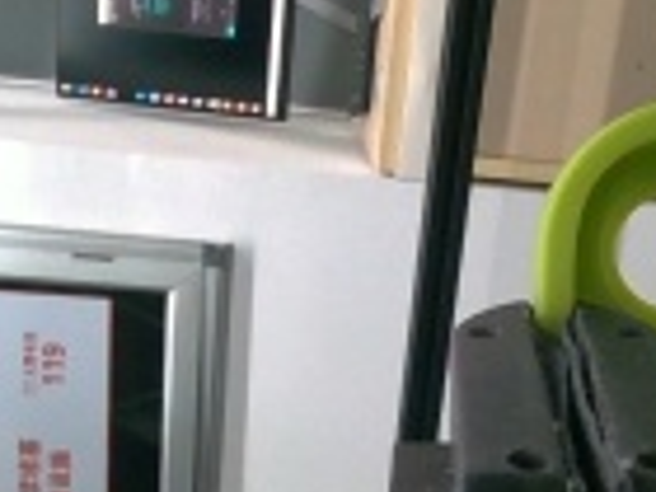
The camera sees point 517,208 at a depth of one hundred thirty centimetres.
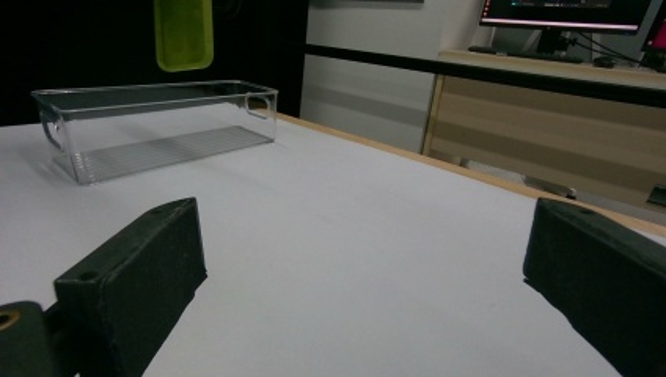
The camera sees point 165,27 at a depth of thirty-nine centimetres.
